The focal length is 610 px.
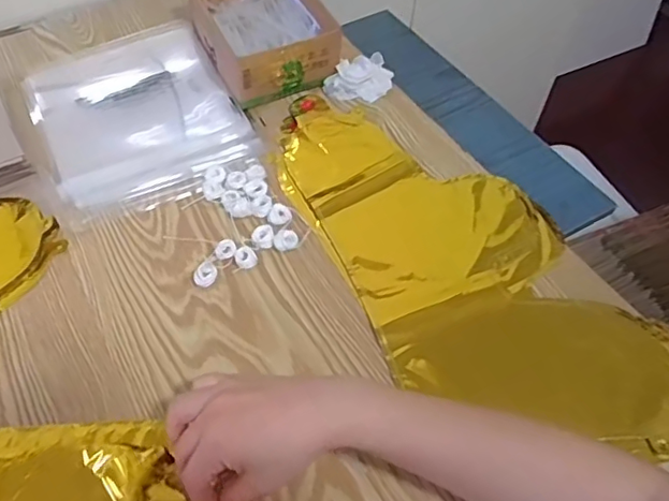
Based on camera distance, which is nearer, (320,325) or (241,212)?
(320,325)

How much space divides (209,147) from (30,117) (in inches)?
8.19

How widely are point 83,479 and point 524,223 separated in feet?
1.456

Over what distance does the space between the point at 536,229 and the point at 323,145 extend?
22.7 cm

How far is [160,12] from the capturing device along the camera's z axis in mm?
794

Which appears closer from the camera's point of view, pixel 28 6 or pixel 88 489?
pixel 88 489

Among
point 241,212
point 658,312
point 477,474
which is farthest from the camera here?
point 658,312

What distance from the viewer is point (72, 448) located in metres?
0.442

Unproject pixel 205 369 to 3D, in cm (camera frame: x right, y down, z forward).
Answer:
(-10.6, 9.6, 49.1)

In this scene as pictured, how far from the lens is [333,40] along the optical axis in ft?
2.182

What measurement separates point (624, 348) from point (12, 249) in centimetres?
53.5

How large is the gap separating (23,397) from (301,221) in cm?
28.3

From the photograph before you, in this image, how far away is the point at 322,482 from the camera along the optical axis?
1.472ft

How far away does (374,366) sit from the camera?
0.504 meters

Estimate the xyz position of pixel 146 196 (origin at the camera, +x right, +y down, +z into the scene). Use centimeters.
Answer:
(-19.0, -5.4, 59.2)

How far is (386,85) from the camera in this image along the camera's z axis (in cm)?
69.8

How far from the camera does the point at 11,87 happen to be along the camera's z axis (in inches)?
26.07

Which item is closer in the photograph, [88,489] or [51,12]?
[88,489]

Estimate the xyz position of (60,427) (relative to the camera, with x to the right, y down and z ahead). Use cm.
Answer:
(-21.0, 13.5, 45.4)

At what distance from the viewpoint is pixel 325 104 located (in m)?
0.675

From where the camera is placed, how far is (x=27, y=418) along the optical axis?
18.00 inches

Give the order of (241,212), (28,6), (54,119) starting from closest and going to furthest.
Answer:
(241,212) → (54,119) → (28,6)

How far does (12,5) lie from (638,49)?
230.1 centimetres
